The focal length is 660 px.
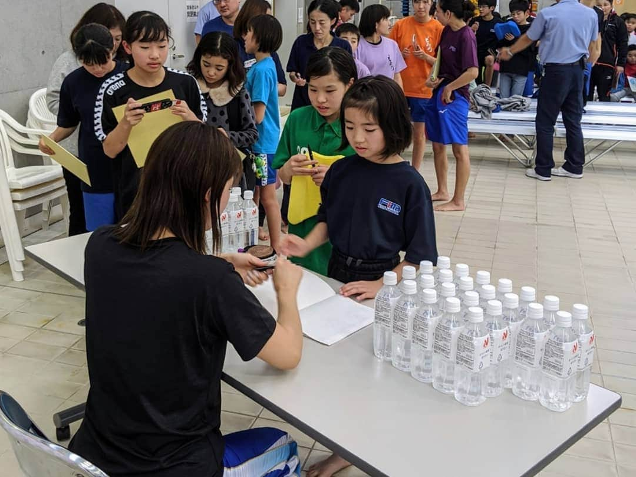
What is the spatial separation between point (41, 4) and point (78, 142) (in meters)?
2.27

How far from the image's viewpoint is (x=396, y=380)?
5.53ft

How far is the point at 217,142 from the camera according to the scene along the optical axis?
154 centimetres

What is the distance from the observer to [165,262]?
4.82 feet

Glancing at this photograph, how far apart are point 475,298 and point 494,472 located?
1.36ft

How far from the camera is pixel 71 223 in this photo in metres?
3.97

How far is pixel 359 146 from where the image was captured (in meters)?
2.19

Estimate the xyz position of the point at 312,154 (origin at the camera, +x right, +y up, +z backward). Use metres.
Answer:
(-0.02, 0.34, -2.63)

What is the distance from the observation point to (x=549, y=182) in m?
6.98

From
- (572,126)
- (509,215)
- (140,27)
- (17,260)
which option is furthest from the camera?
(572,126)

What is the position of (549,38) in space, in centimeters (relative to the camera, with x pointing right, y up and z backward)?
(229, 197, -651)

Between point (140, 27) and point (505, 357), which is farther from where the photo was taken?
point (140, 27)

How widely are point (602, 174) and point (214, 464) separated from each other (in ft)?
22.4

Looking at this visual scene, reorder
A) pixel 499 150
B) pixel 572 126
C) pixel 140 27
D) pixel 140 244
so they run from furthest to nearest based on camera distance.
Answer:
pixel 499 150 > pixel 572 126 > pixel 140 27 > pixel 140 244

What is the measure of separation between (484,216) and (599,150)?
383 cm

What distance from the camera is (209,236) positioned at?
2.48 metres

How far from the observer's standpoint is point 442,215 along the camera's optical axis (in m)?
5.76

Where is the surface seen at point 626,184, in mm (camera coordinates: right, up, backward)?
(3262, 573, -6966)

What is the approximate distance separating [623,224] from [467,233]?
1456 mm

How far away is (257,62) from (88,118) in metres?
1.31

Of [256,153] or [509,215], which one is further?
[509,215]

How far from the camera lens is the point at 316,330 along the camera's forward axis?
75.5 inches

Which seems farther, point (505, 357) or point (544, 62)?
point (544, 62)
